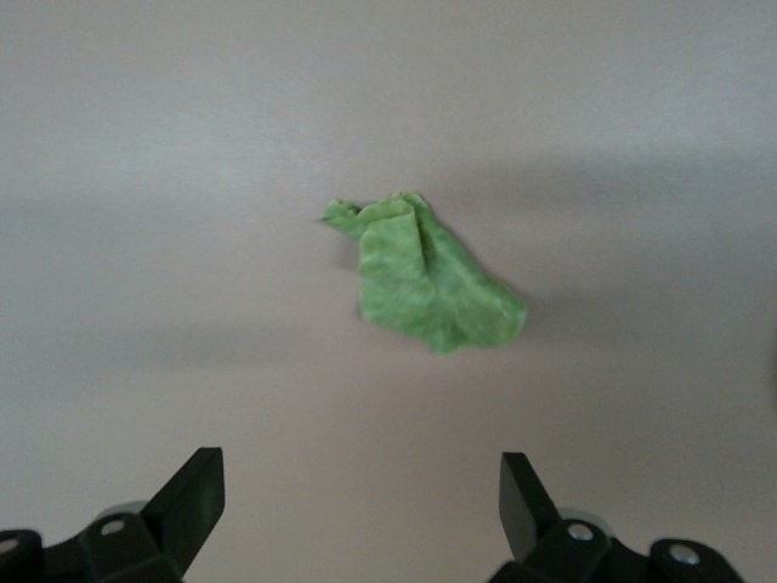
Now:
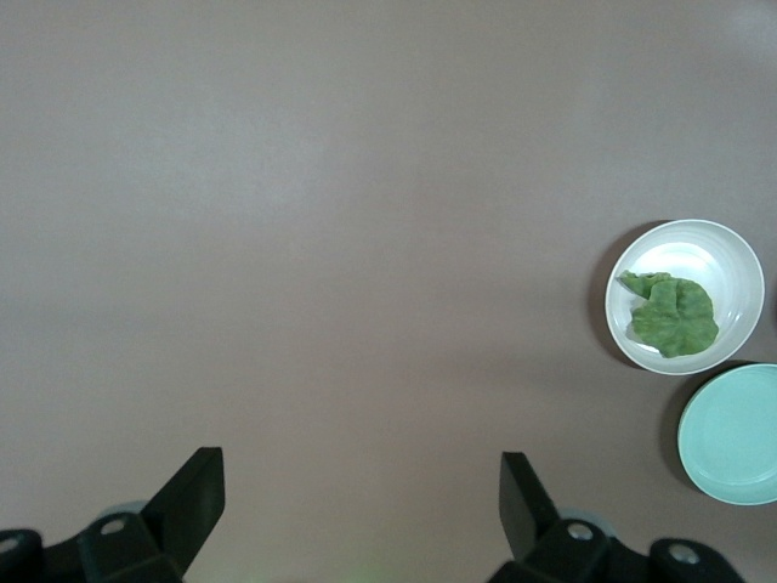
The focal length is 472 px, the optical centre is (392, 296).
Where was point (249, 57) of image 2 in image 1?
[88, 18]
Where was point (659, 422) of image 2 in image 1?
out of view
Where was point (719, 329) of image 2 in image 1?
out of view
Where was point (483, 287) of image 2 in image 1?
[587, 376]
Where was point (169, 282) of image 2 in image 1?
[56, 431]
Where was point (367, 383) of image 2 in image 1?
[404, 543]
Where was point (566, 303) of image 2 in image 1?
[740, 384]
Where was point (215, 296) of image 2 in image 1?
[135, 444]
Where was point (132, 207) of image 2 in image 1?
out of view
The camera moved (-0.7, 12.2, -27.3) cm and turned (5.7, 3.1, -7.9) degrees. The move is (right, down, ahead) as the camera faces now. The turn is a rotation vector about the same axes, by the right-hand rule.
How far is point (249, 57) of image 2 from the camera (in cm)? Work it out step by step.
In image 1: (88, 18)
Lens distortion: small
Without the rotation = (88, 18) rotated by (-5.7, -3.1, 7.9) degrees = (107, 31)
Disparity in x = 107 − 249 = -142 px
Pixels from centre = 107 − 392 = -285 px
Depth = (focal length × move right − pixels from centre × move ahead) / disparity = (472 × (-0.7) − (-285) × (-27.3)) / (-142) = (-330.4 − 7780.5) / (-142) = -8110.9 / (-142) = 57.1 cm
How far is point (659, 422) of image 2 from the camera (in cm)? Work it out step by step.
In image 1: out of view, so can't triangulate
Estimated depth ≈ 63.9 cm
